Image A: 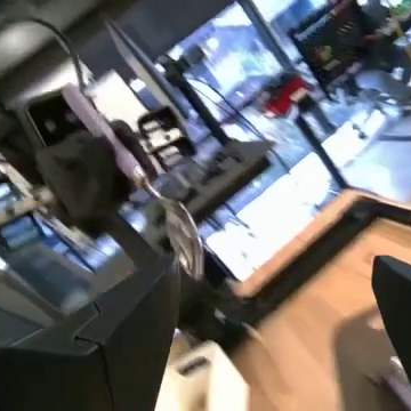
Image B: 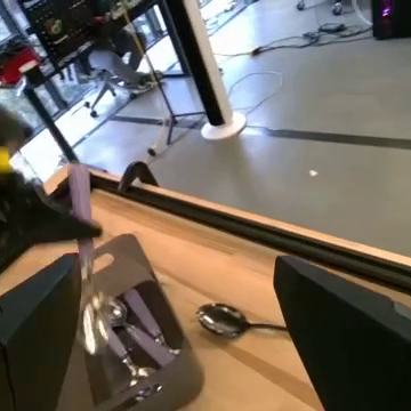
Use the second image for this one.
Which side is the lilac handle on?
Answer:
left
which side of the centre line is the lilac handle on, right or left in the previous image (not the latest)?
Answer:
left
